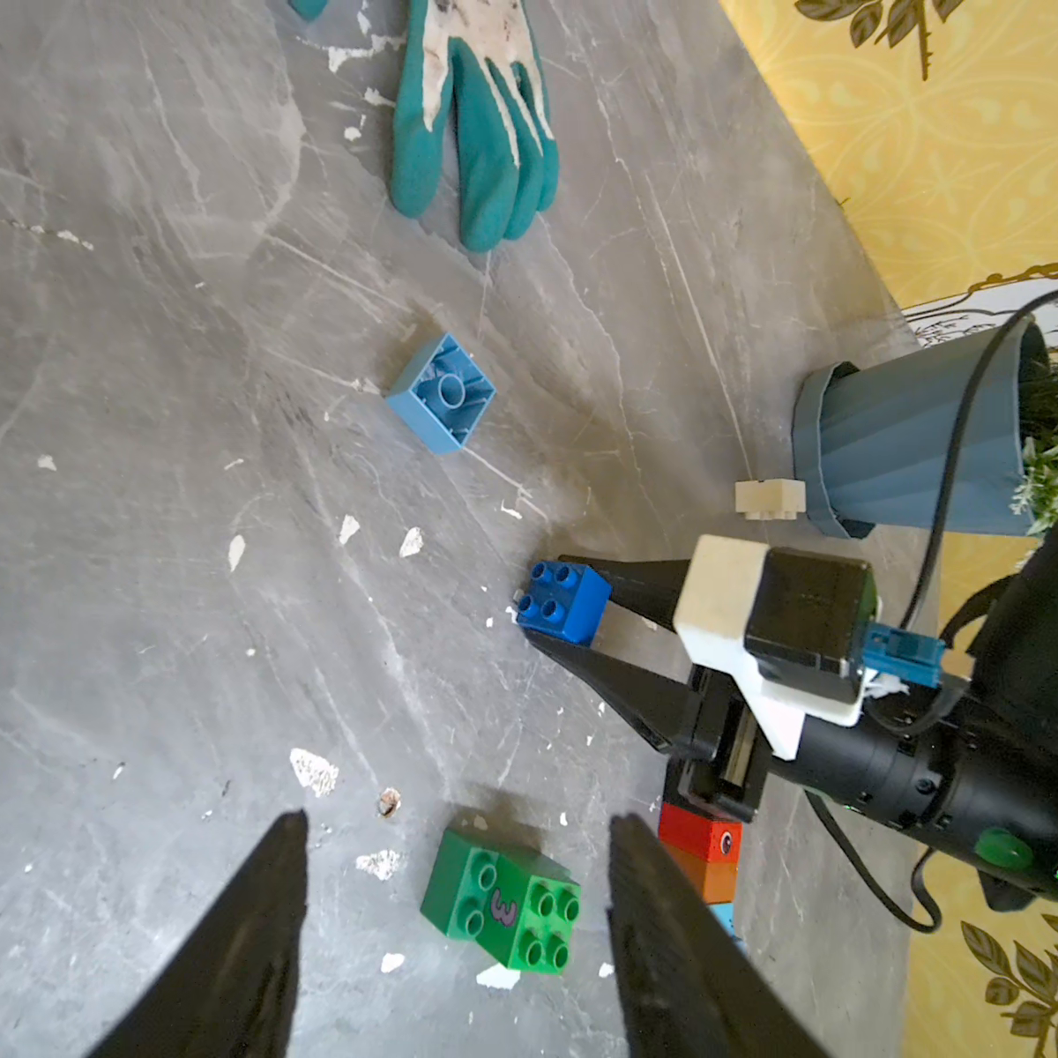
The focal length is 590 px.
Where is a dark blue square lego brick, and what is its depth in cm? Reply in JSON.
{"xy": [565, 600], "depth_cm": 26.2}
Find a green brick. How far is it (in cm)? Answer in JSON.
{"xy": [465, 865], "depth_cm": 23.5}
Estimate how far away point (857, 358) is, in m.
0.537
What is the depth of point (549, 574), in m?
0.274
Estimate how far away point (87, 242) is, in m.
0.181
